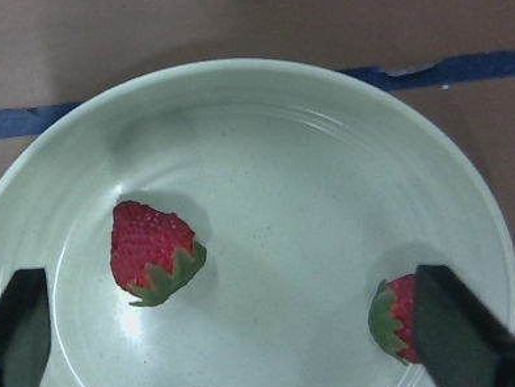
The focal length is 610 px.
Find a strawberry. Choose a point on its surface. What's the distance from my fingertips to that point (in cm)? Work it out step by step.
Where the fingertips would meet: at (230, 280), depth ≈ 15.9 cm
Strawberry: at (156, 255), depth ≈ 19.8 cm
Ahead = object depth - fingertip depth = 19.8 - 15.9 = 3.9 cm
Right of the fingertips ≈ -2.1 cm
Down from the fingertips ≈ 0.1 cm
Straight-line distance = sqrt(ahead^2 + right^2 + down^2) = sqrt(3.9^2 + (-2.1)^2 + 0.1^2) = 4.4 cm
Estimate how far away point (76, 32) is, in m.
0.208
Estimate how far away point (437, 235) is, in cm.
21.9
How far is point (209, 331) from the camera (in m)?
0.233
